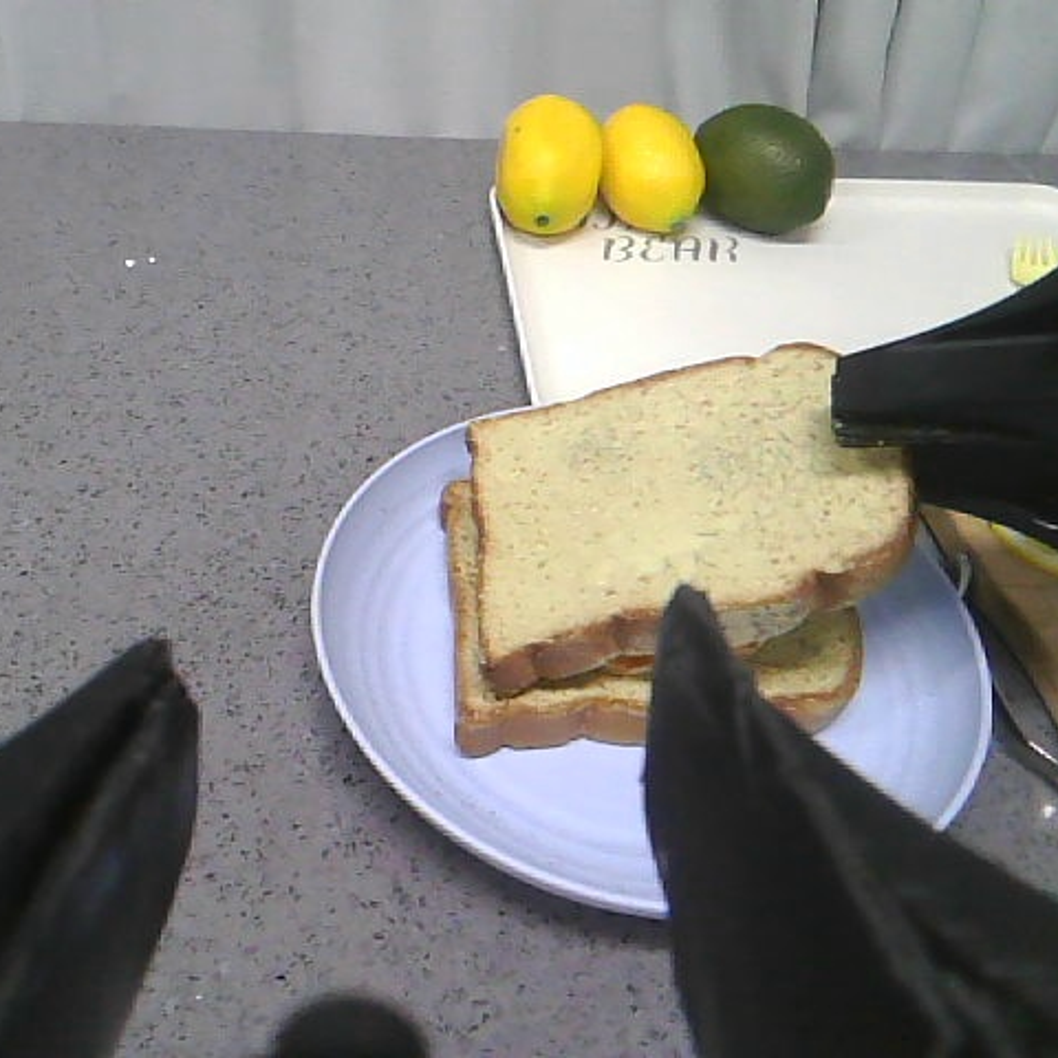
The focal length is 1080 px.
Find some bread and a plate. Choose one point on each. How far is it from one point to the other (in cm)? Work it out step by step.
Bread: at (704, 474), depth ≈ 35.4 cm
Plate: at (554, 816), depth ≈ 33.6 cm
Difference in the image plane ≈ 11.8 cm
Depth difference = 35.4 - 33.6 = 1.8 cm
Distance = √(difference in the image plane² + depth difference²) = √(11.8² + 1.8²) = 11.9 cm
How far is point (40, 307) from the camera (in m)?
0.55
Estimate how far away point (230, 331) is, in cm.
54.3
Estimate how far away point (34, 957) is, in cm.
7.9
